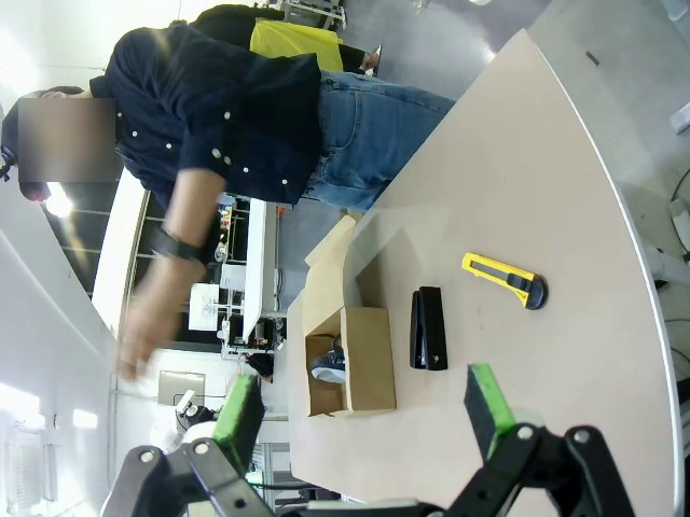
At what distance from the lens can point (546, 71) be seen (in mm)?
381

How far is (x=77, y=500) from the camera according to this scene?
2.91 metres

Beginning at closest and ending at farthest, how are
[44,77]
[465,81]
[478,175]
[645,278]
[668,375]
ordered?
[668,375] → [645,278] → [478,175] → [465,81] → [44,77]

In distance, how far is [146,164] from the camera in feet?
2.45

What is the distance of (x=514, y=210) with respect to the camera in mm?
430

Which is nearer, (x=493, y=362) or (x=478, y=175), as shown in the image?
(x=493, y=362)

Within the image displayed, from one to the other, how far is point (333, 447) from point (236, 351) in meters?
4.54

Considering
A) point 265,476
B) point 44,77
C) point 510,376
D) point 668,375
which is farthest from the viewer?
point 44,77

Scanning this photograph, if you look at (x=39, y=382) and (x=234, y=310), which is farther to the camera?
(x=234, y=310)

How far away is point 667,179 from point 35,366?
403.4 cm

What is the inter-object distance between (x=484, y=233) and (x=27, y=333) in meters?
3.32

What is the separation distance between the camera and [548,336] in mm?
365

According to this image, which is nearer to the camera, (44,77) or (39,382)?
(39,382)

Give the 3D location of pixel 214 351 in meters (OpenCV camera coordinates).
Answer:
(-2.155, 1.397, 6.089)

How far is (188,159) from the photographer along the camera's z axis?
0.56 meters

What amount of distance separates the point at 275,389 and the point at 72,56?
4880mm

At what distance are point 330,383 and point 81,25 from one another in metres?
4.67

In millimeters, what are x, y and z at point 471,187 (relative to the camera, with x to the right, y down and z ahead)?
(175, -109, 511)

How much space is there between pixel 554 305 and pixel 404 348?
0.31 metres

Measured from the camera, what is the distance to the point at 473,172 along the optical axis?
508 millimetres

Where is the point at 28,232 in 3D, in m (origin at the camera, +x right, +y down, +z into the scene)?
(-2.410, -0.267, 2.260)

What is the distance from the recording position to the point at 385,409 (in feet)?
2.05

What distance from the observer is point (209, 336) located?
6174mm
